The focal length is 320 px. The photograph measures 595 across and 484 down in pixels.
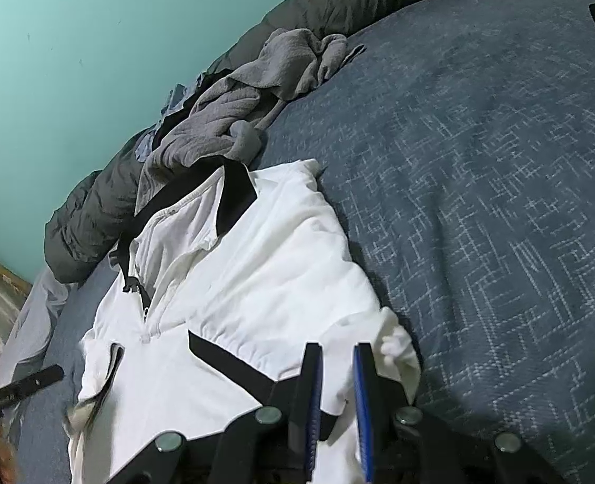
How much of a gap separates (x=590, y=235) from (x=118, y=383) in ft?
1.388

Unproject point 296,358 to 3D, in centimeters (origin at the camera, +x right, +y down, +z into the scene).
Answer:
(-0.1, 6.1, 16.2)

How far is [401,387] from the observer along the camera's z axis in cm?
8.8

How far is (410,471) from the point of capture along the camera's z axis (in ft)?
0.186

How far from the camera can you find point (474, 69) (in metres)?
0.243

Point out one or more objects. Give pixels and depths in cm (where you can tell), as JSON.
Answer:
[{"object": "bunched sleeve", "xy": [395, 346], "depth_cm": 12.9}, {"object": "green wall", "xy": [73, 4]}, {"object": "bed", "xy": [573, 236], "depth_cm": 10.8}]

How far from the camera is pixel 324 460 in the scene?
11.6 centimetres

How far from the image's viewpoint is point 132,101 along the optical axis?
955 millimetres

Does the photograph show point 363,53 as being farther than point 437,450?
Yes

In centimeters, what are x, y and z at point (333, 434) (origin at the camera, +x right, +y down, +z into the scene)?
(1.4, 8.4, 12.3)

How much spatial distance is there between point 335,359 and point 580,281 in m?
0.117

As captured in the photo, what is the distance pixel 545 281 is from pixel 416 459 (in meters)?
0.100

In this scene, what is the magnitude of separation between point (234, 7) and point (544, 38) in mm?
899

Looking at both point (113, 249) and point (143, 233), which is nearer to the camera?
point (143, 233)

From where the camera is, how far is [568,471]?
0.057 meters

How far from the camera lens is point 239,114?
0.545m

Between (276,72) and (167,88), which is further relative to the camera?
(167,88)

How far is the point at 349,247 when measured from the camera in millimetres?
206
